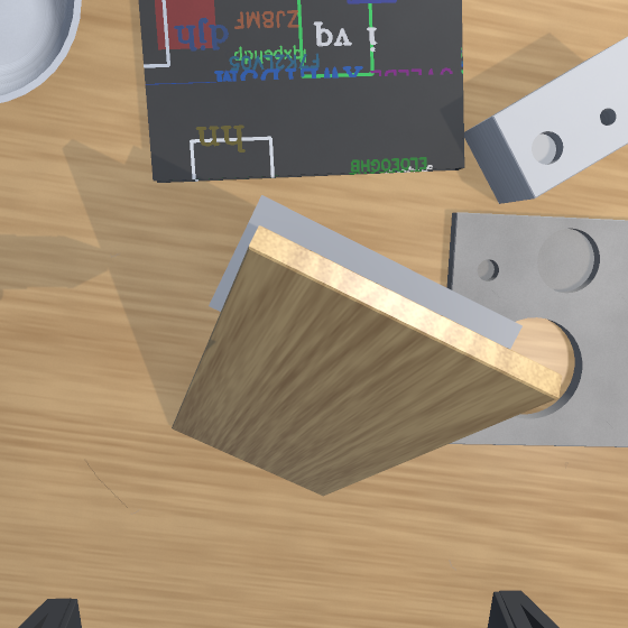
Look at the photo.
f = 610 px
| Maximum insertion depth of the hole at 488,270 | 0.7 cm |
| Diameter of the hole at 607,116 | 0.7 cm |
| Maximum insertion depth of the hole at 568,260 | 0.6 cm |
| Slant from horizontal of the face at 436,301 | 0° |
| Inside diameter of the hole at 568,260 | 3.3 cm |
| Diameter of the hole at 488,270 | 1.1 cm |
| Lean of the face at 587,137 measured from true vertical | 90° |
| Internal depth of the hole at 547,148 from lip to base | 0.7 cm |
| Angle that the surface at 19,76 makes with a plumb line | 45° |
